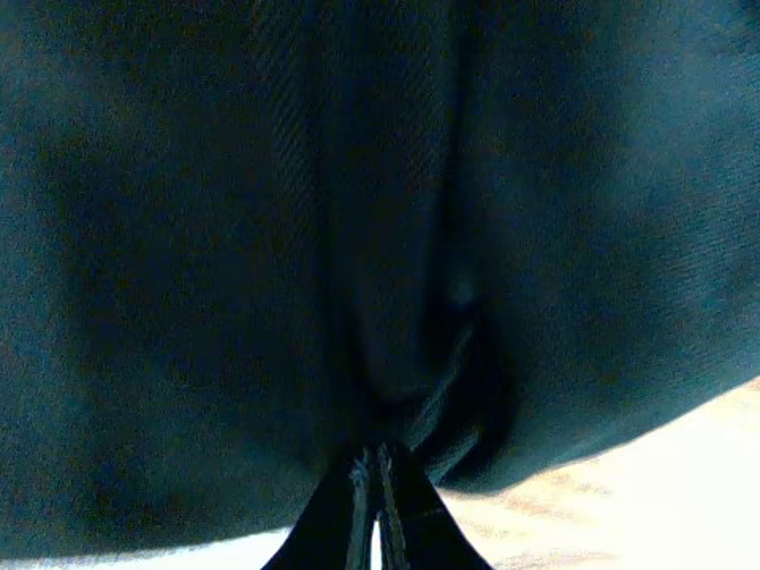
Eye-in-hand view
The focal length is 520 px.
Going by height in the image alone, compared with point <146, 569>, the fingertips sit higher.
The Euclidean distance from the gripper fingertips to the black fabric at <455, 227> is 5.0 centimetres.
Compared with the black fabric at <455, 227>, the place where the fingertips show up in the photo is lower.
